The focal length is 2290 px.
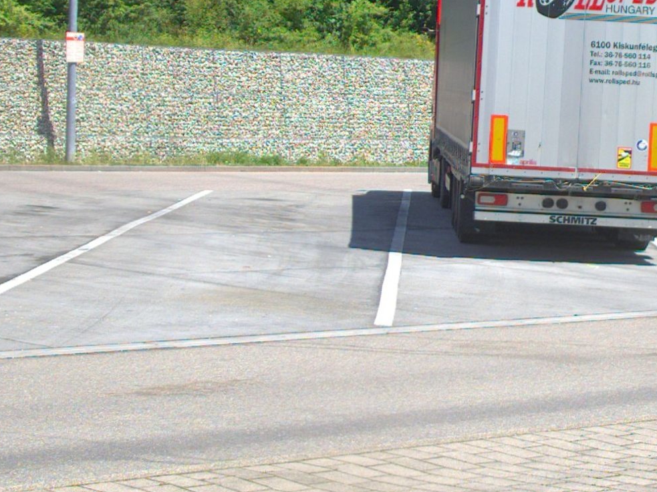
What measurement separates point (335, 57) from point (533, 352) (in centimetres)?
3777

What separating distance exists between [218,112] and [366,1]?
8753mm

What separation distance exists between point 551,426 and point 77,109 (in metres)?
37.6

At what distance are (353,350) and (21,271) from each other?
264 inches

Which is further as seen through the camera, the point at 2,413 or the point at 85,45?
the point at 85,45

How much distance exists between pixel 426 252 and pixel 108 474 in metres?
17.2

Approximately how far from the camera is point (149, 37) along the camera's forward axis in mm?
51737

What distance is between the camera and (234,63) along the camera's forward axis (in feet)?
170

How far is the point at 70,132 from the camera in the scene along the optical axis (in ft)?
160

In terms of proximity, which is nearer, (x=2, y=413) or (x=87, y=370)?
(x=2, y=413)

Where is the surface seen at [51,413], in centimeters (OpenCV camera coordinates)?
(-154, 92, 1280)

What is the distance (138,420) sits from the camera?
12200 millimetres

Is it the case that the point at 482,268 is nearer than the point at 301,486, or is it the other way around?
the point at 301,486

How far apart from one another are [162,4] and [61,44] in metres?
4.19

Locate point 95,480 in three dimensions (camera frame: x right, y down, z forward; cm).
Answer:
(-101, 101, 998)

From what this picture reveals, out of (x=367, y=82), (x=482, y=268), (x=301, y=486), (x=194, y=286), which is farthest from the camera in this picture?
(x=367, y=82)

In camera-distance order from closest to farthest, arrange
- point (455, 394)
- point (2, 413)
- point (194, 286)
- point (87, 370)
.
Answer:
point (2, 413), point (455, 394), point (87, 370), point (194, 286)

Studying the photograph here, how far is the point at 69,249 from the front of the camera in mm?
25559

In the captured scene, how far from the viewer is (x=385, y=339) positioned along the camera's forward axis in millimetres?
17773

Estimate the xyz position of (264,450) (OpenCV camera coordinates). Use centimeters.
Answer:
(-31, 97, 1098)

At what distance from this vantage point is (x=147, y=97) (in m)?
50.1

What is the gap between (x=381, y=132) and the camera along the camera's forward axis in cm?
5476

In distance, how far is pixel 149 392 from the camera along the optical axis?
13.8m
